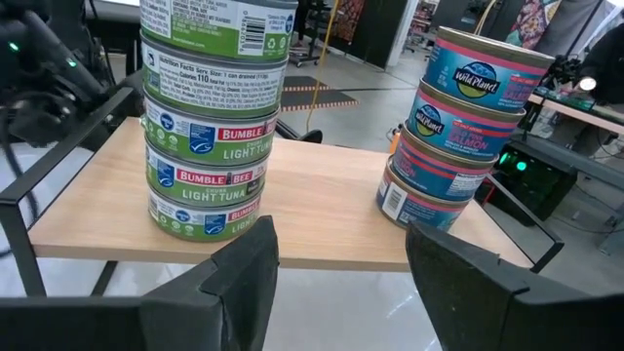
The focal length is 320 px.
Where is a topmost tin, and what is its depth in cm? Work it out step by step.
Position in the image: (239, 29)
Edge pixels: (143, 30), (292, 30)
Apparent size = 292 - 143 = 149 px
Actual size ≈ 7.2 cm
Depth = focal length · actual size / apparent size = 320 · 7.2 / 149 = 15.5 cm
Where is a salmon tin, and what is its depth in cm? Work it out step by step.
Position in the image: (406, 205)
Edge pixels: (380, 184), (453, 223)
Apparent size = √((453 - 380)² + (223 - 184)²) = 83 px
Actual size ≈ 7.7 cm
Depth = focal length · actual size / apparent size = 320 · 7.7 / 83 = 29.7 cm
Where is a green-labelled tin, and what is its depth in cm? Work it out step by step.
Position in the image: (207, 140)
Edge pixels: (146, 125), (271, 142)
Apparent size = √((271 - 146)² + (142 - 125)²) = 126 px
Actual size ≈ 7.2 cm
Depth = focal length · actual size / apparent size = 320 · 7.2 / 126 = 18.3 cm
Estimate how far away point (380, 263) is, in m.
0.25
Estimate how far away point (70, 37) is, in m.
0.35
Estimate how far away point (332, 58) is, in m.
5.72
